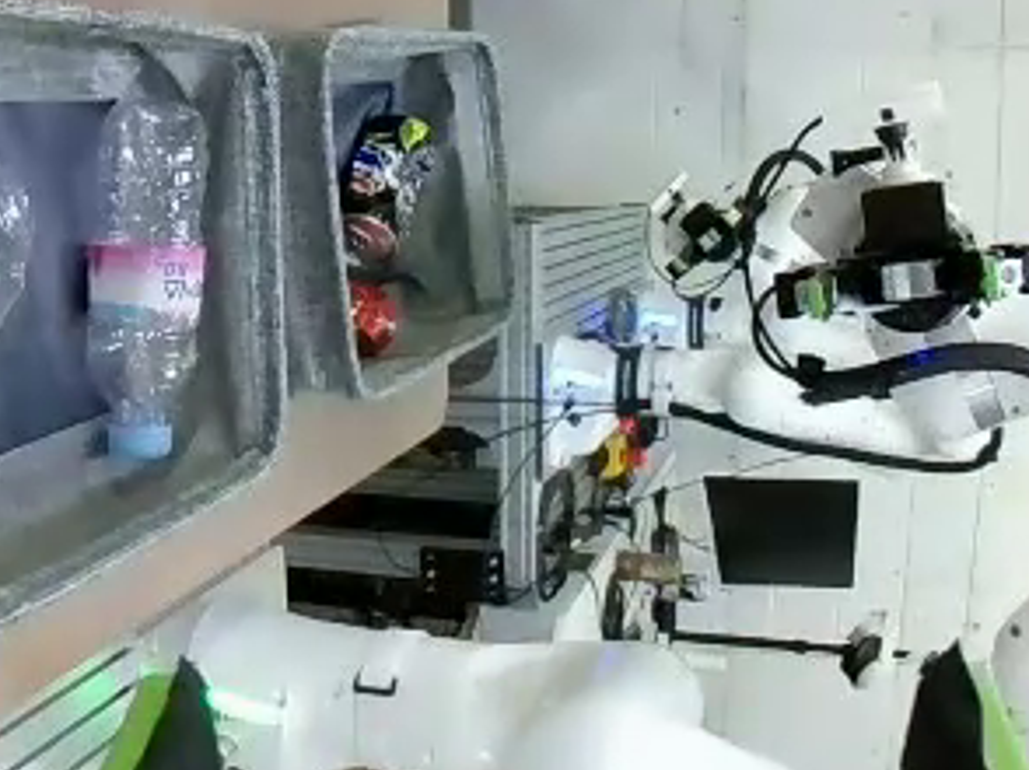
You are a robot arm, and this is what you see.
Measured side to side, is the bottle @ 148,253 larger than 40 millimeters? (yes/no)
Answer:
Yes
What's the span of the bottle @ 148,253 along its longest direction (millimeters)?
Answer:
180 millimeters
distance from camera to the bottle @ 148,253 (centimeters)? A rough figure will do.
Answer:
61 centimeters
